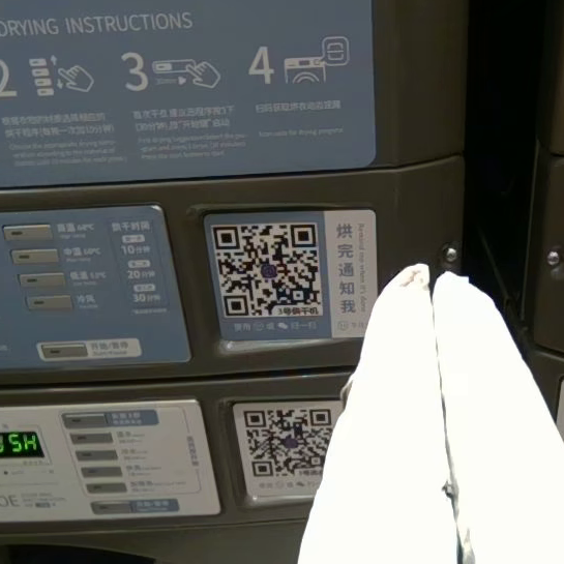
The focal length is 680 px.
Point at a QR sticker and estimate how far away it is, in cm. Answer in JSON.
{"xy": [270, 269], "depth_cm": 41.3}
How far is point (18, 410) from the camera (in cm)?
45.7
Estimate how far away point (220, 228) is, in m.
0.396
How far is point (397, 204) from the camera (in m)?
0.397
